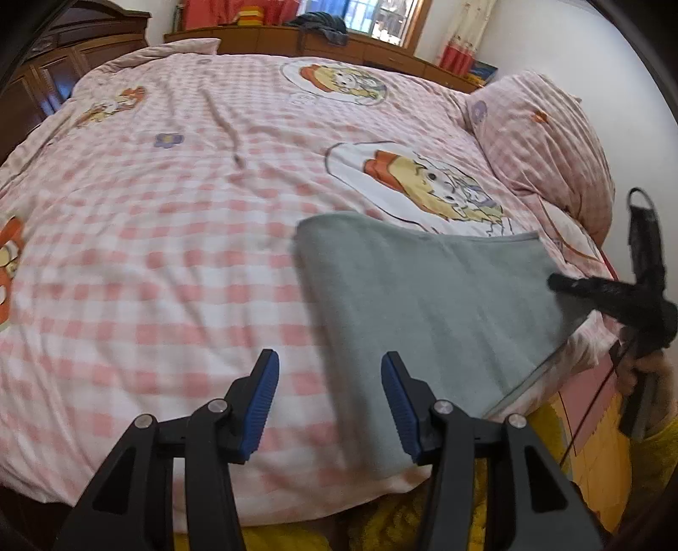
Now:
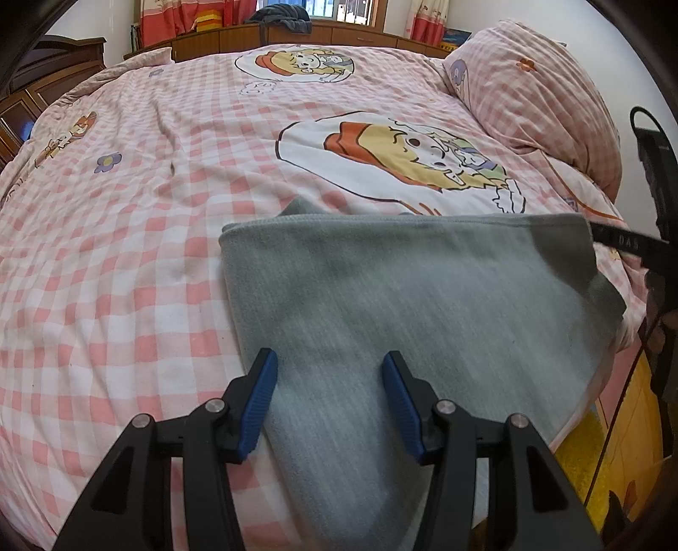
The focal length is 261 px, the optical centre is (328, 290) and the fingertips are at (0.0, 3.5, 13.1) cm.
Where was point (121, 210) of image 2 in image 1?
[199, 186]
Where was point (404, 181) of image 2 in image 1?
[422, 208]
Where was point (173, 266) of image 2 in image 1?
[259, 240]
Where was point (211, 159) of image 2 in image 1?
[272, 161]
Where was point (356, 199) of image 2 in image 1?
[389, 217]
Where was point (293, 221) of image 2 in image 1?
[356, 217]
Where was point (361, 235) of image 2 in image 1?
[402, 237]
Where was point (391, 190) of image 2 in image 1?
[413, 215]
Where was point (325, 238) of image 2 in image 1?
[376, 235]
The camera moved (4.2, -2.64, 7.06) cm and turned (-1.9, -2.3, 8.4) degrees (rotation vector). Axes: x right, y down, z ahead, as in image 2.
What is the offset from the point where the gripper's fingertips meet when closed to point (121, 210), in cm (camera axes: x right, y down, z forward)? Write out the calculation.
Match in image 1: (199, 186)
Lens distortion: too large to triangulate
Estimated depth ≈ 17.7 cm
Right of the camera ≈ -19.2 cm
Down from the camera ≈ -7.5 cm
Offset = (right, down, depth) − fingertips = (-19.2, -7.5, 17.7) − (0.0, 3.5, 13.1) = (-19.2, -11.0, 4.6) cm
Would the fingertips close on that exact spot? no
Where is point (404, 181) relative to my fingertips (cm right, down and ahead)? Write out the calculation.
Match in image 1: (422, 208)
Lens distortion: too large to triangulate
Estimated depth ≈ 23.3 cm
Right of the camera ≈ 7.6 cm
Down from the camera ≈ -10.7 cm
Offset = (right, down, depth) − fingertips = (7.6, -10.7, 23.3) − (0.0, 3.5, 13.1) = (7.6, -14.2, 10.2) cm
Would the fingertips close on that exact spot? no
